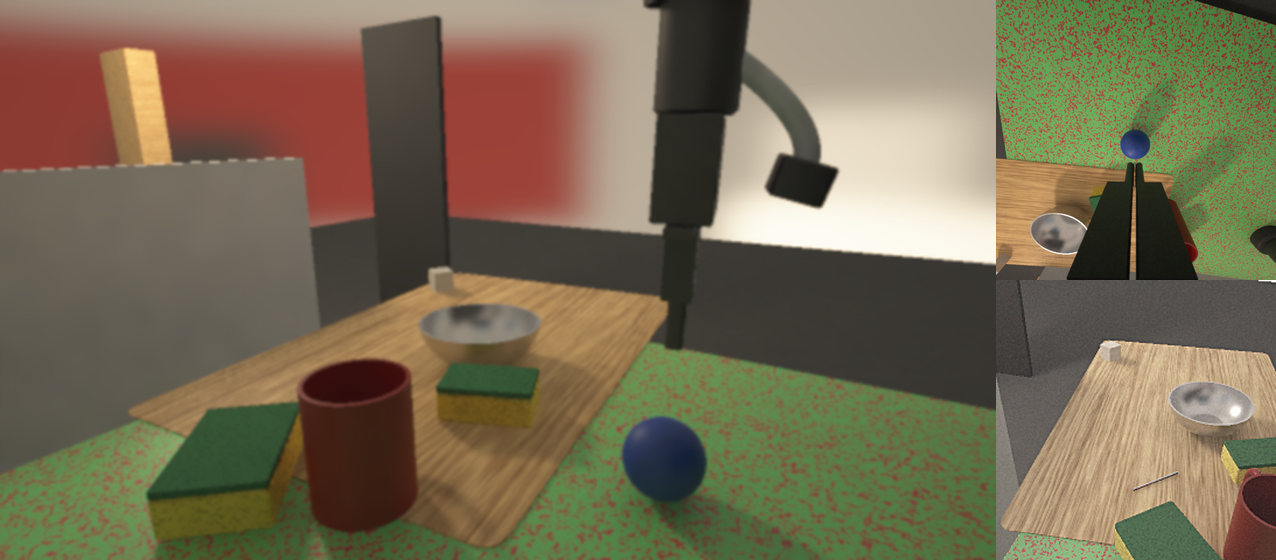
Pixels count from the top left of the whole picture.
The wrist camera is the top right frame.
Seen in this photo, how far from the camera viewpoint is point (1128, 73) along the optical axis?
0.180 meters

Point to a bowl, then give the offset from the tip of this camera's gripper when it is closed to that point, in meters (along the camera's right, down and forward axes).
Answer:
[1060, 229], offset (-0.206, 0.215, 0.162)

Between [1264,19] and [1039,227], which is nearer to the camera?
[1264,19]

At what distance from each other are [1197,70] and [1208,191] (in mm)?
280

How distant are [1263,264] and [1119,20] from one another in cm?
79.5

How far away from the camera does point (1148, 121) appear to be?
0.204 metres

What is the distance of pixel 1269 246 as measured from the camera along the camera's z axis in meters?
0.265

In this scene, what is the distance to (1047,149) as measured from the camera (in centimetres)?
22.0

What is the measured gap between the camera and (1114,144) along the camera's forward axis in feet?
0.712

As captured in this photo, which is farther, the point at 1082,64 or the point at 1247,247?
the point at 1247,247

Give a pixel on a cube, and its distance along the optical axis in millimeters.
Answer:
(1001, 261), 303 millimeters

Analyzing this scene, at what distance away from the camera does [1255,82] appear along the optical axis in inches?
7.26

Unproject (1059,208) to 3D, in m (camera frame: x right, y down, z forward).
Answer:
(-0.172, 0.155, 0.220)

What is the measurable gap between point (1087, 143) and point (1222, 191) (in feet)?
1.166

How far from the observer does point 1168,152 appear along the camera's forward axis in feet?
0.729

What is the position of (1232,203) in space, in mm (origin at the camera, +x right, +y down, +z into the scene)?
(259, 171, 263)

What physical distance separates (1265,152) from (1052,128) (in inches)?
18.73

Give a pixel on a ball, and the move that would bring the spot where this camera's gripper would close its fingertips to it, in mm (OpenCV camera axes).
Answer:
(1135, 144), offset (0, -22, 53)

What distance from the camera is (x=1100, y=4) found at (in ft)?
0.506
